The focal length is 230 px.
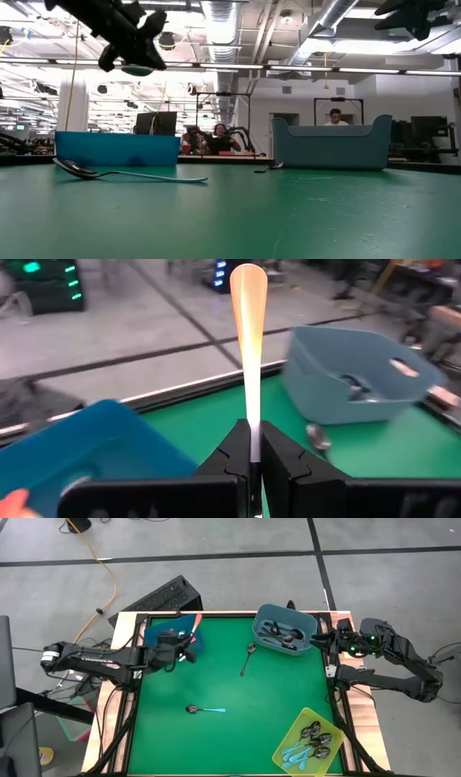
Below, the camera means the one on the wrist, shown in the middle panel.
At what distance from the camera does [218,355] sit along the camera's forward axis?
6.649 ft

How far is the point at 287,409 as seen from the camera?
454 mm

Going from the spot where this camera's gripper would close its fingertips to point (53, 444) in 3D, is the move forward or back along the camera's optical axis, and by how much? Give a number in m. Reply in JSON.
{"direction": "forward", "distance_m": 0.150}

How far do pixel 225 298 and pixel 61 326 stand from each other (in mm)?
1879

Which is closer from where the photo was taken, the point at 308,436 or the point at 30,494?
the point at 30,494

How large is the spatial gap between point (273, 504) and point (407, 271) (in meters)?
4.179

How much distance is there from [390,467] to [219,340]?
1.982m

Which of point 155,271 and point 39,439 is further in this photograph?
point 155,271

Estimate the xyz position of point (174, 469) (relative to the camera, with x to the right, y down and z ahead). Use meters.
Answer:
(-0.069, 0.093, 0.276)

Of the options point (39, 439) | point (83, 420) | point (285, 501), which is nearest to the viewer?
point (285, 501)

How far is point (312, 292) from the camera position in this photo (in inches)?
158.27

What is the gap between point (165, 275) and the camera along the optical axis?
3.311 metres

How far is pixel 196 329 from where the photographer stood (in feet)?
7.602

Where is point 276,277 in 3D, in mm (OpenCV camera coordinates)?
(733, -1920, 3924)

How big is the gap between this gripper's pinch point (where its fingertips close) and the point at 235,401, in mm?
332

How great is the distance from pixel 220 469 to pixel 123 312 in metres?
2.624

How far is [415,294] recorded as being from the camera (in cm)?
332.7

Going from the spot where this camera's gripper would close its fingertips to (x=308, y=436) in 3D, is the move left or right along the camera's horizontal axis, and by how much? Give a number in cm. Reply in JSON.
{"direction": "right", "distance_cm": 12.0}

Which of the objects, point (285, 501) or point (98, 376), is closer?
point (285, 501)

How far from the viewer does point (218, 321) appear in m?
2.524

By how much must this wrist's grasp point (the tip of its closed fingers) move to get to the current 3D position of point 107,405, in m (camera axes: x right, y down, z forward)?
(-0.167, -0.001, 0.180)

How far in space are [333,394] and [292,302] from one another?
340.2cm

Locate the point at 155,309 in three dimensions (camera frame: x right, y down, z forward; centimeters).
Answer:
(-82.8, -86.5, 247.6)

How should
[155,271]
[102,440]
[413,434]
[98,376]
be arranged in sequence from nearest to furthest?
[102,440], [413,434], [98,376], [155,271]

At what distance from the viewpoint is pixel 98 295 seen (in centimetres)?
248.5

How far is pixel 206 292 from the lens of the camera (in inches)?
121.98

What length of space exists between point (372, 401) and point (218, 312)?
2518 millimetres
